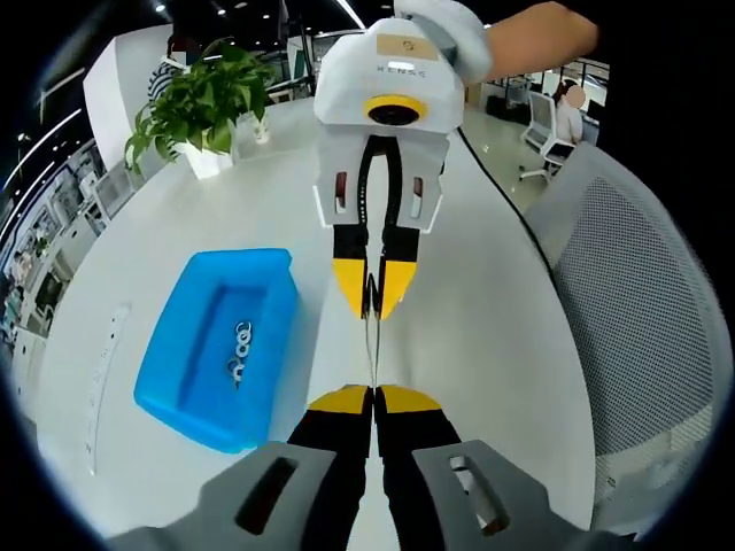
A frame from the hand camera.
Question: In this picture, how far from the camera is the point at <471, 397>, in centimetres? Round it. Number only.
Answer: 16

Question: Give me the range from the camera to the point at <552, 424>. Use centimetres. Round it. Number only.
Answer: 13

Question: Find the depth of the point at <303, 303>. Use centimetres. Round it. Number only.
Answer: 22

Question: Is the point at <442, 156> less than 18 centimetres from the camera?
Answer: Yes.

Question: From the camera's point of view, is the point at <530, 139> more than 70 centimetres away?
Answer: Yes.

